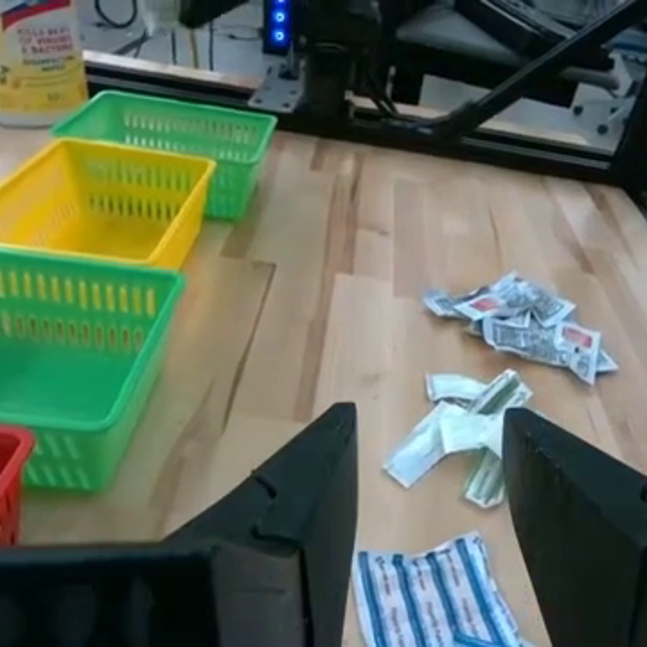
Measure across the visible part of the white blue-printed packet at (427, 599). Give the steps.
True span: about 6.2 cm
Edges: (357, 612), (497, 588)
Span in pixels = sqrt((497 - 357)^2 + (612 - 588)^2) = 142 px
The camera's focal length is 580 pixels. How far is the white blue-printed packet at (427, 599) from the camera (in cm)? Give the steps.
Distance = focal length * true span / span in pixels = 580 * 6.2 / 142 = 25.3 cm
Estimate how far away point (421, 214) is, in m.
0.539
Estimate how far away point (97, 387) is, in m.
0.306
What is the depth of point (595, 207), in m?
0.628
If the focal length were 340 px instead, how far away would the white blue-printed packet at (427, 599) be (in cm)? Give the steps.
Distance = focal length * true span / span in pixels = 340 * 6.2 / 142 = 14.8 cm
